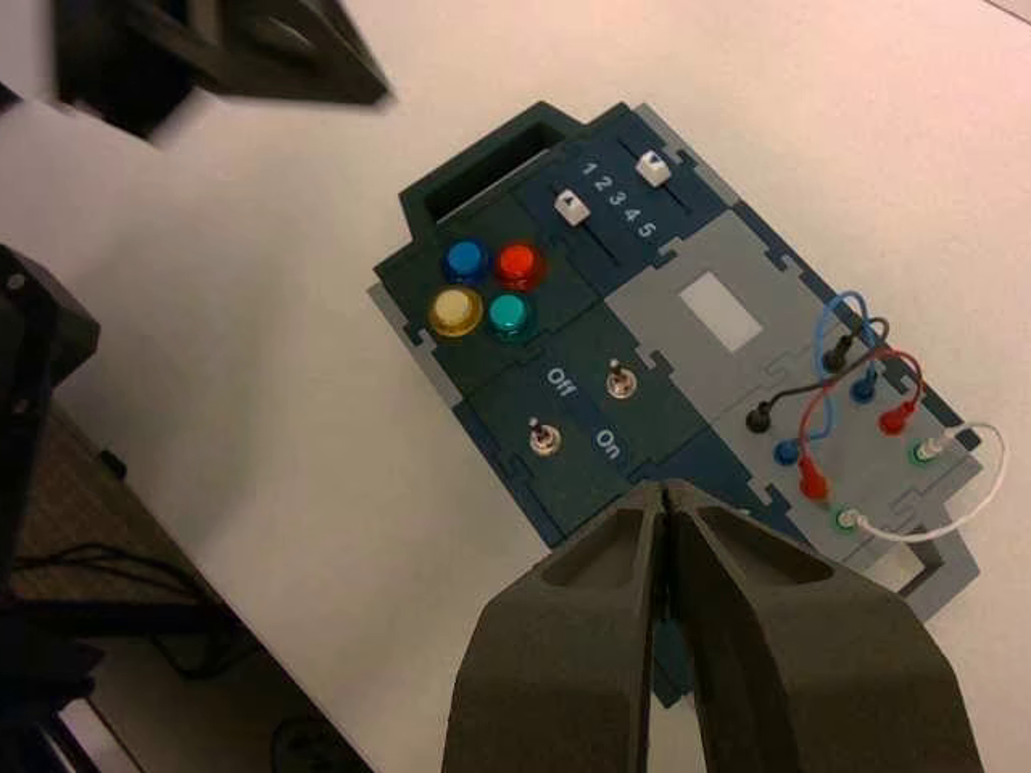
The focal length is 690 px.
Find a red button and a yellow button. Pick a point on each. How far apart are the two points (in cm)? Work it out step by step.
Red button: pixel (517, 258), depth ≈ 41.0 cm
Yellow button: pixel (456, 306), depth ≈ 40.3 cm
Gap across the image ≈ 4.6 cm
Depth gap = 41.0 − 40.3 = 0.7 cm
Straight-line distance = √(gap across the image² + depth gap²) = √(4.6² + 0.7²) = 4.7 cm
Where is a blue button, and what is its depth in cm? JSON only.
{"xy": [466, 258], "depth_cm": 41.3}
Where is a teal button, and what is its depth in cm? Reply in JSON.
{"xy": [508, 310], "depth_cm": 39.9}
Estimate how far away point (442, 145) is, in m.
0.557
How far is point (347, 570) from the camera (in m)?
0.452
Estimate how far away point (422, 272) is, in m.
0.420
